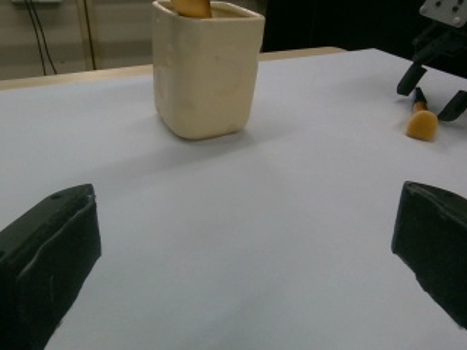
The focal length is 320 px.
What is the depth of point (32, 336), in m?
0.07
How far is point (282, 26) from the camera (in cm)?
141.5
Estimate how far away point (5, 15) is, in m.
1.14
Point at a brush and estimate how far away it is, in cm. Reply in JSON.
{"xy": [422, 129], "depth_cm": 34.2}
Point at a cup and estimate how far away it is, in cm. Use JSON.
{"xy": [205, 47], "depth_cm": 24.9}
